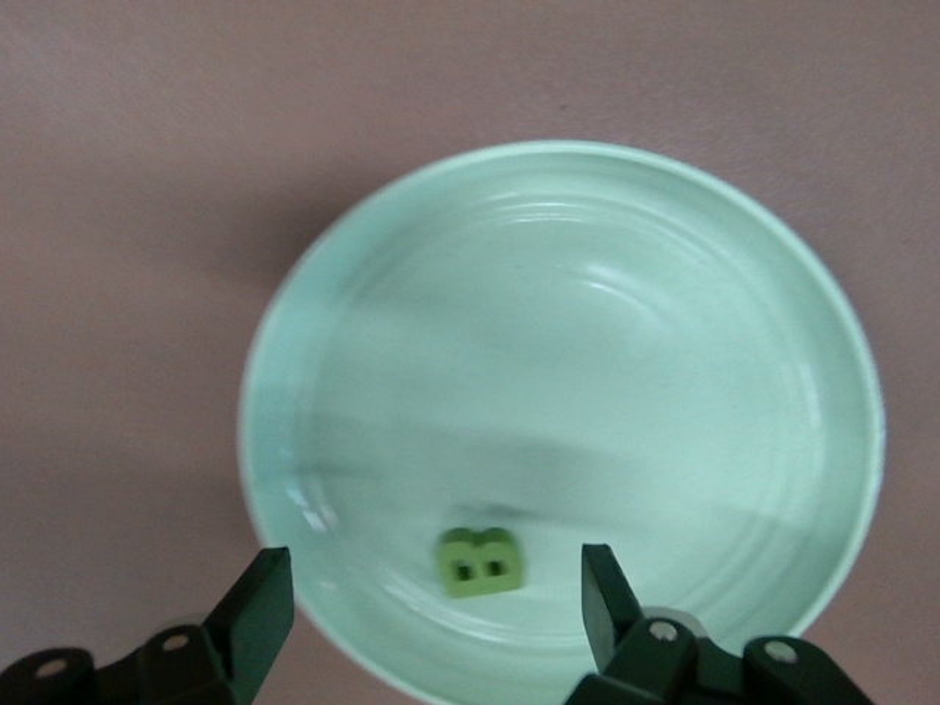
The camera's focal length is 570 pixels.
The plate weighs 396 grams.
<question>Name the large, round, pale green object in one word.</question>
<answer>Plate</answer>
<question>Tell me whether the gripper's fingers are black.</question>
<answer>Yes, the gripper's fingers are black.</answer>
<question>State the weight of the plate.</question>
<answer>396 grams</answer>
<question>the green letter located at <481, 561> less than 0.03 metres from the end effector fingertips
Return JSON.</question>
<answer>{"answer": false}</answer>
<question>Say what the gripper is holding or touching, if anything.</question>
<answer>The gripper isn't holding anything.</answer>
